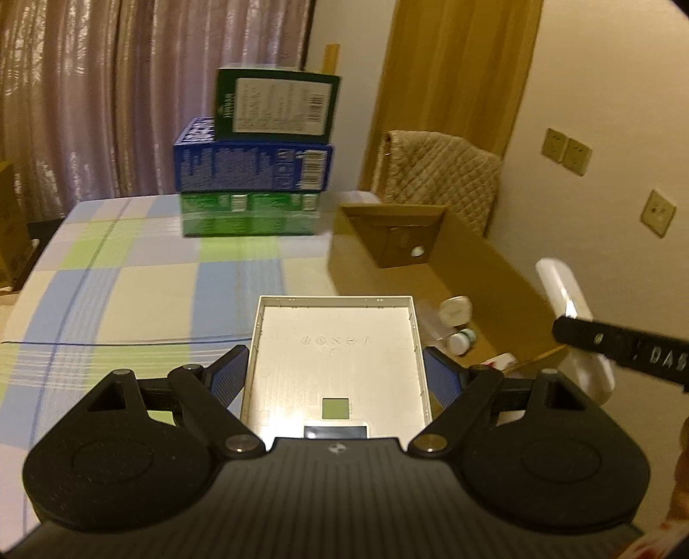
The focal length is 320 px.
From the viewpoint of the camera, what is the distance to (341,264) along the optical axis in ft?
1.565

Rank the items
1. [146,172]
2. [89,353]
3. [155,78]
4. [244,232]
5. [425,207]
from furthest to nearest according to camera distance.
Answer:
[146,172] > [155,78] > [244,232] > [425,207] > [89,353]

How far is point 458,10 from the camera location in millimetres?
576

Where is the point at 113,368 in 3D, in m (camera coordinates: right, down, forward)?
(-0.288, 0.122, 0.325)

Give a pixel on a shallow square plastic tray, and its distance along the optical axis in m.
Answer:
(336, 343), 0.158 m

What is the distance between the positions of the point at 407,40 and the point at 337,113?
0.377m

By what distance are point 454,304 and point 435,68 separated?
614mm

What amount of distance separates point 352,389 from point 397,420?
0.026 meters

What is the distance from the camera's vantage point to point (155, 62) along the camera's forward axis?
39.15 inches

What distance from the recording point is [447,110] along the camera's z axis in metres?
0.767

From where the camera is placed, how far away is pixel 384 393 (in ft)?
0.459

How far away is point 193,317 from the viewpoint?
422mm

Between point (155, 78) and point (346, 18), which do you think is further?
point (155, 78)

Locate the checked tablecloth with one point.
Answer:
(129, 301)

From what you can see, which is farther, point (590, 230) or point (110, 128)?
point (110, 128)

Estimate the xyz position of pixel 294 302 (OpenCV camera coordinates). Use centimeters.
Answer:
(-2.4, 1.6, 17.4)

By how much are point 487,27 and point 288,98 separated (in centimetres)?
65.4

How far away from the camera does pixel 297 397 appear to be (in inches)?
5.50

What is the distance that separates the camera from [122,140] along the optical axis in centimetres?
112.2
